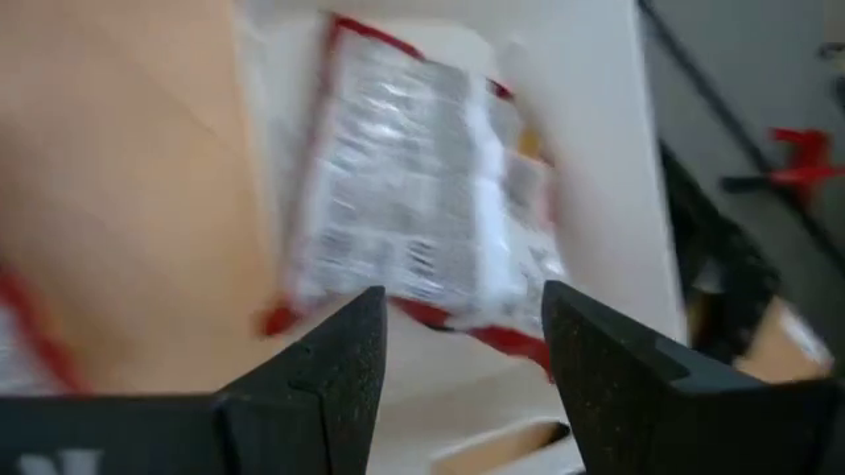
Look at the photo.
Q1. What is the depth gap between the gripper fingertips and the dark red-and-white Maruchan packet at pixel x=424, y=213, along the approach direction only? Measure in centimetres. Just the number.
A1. 5.7

